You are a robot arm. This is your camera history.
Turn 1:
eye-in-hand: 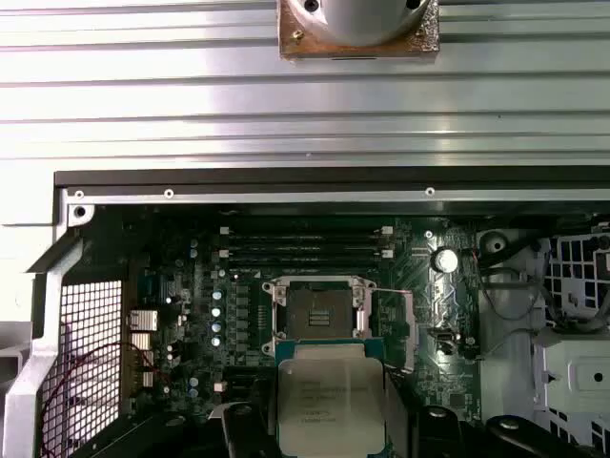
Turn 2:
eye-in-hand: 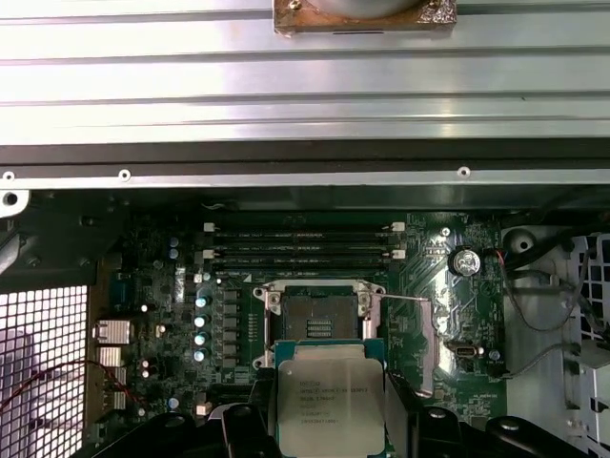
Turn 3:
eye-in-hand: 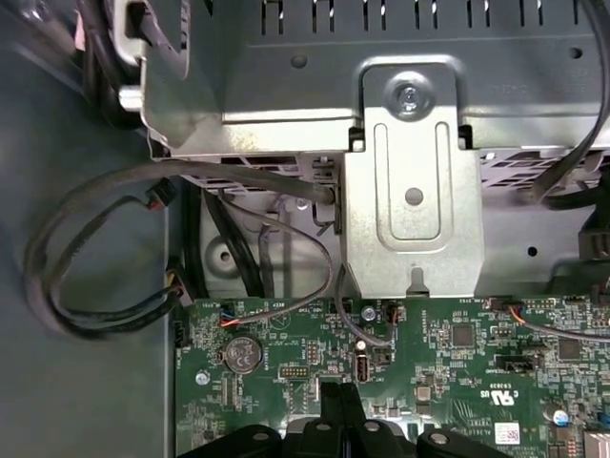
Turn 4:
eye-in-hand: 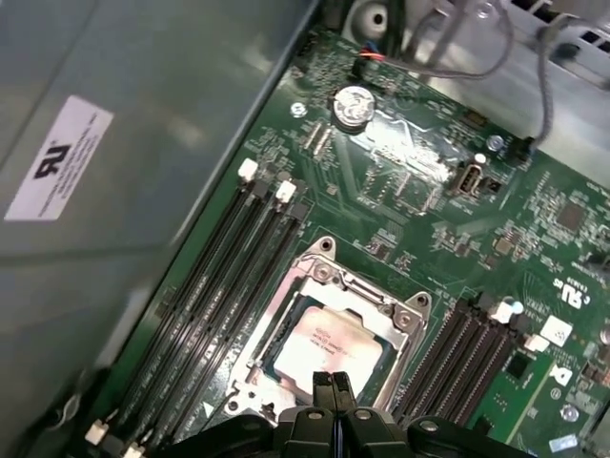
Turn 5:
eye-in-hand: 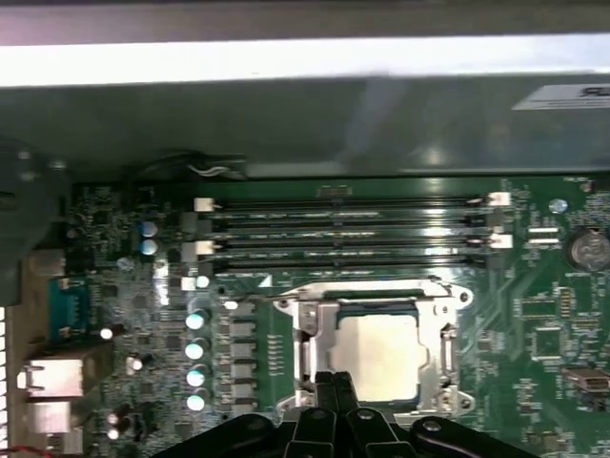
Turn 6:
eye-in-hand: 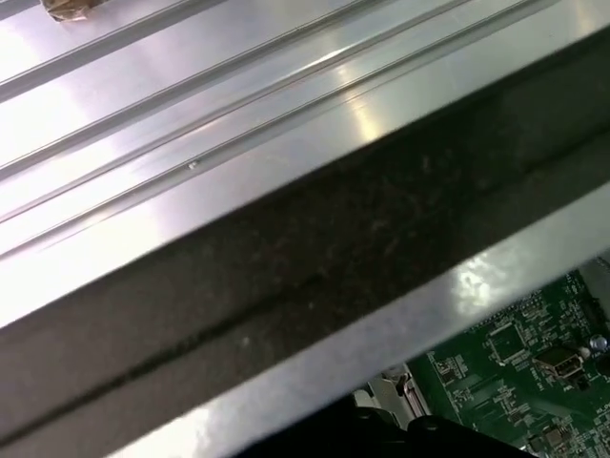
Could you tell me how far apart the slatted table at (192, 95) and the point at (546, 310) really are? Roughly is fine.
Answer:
Roughly 22 centimetres.
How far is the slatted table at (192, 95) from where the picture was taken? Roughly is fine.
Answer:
20 centimetres.
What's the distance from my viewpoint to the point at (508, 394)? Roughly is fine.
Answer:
About 19 centimetres from the camera.
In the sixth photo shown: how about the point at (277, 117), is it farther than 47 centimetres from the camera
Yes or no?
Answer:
no
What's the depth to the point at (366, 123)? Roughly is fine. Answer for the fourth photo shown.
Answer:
19 centimetres or so.
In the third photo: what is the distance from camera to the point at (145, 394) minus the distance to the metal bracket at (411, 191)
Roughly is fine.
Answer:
The point at (145, 394) sits 5 centimetres further back.
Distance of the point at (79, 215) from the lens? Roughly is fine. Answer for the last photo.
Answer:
Estimated at 20 centimetres.
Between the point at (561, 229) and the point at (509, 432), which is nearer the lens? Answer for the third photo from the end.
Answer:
The point at (509, 432).
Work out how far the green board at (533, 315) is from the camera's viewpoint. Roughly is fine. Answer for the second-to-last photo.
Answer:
It's 20 centimetres away.
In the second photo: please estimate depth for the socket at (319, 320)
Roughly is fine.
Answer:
Estimated at 29 centimetres.
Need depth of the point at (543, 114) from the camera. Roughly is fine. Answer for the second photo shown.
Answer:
Around 32 centimetres.
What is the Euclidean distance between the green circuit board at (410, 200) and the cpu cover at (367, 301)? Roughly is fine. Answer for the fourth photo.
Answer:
It's about 5 centimetres.
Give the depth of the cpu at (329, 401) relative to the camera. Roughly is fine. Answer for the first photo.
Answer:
Estimated at 15 centimetres.
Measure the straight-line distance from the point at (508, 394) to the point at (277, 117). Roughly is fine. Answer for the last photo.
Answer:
Best guess: 19 centimetres.
